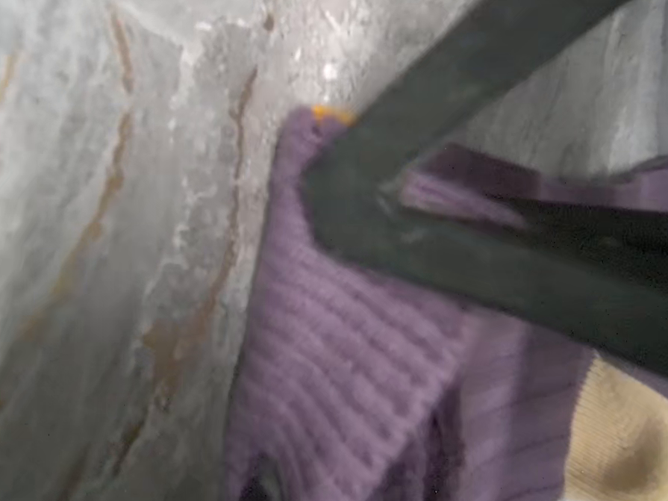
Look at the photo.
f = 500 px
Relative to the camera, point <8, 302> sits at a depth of 0.066 m.
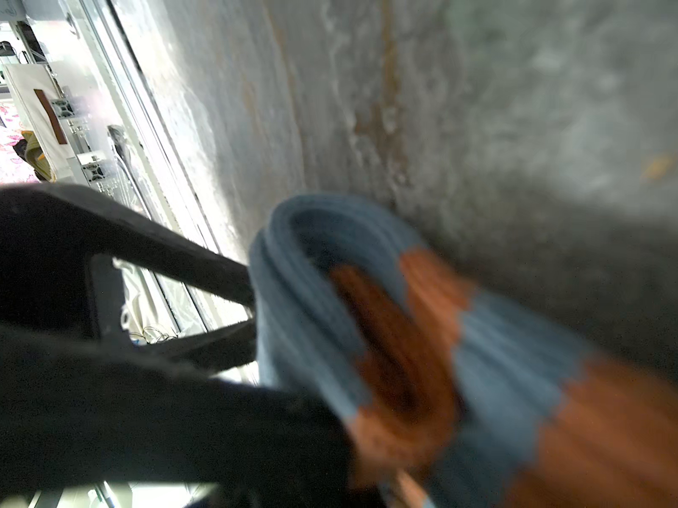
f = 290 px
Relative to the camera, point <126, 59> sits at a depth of 0.129 m.
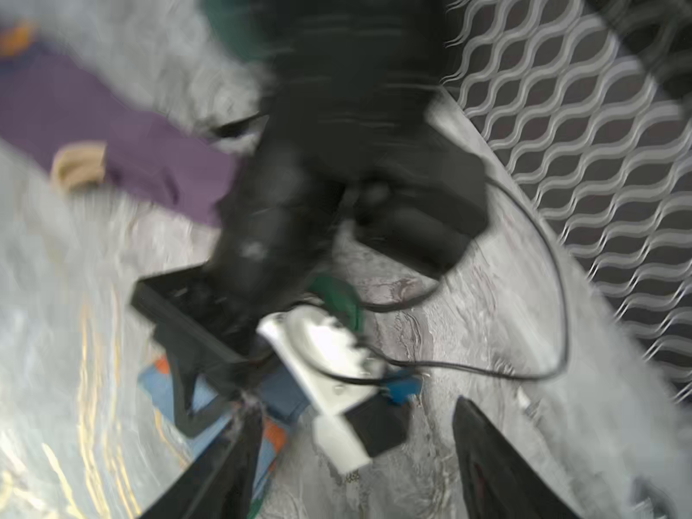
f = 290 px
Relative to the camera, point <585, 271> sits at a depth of 0.538 m.
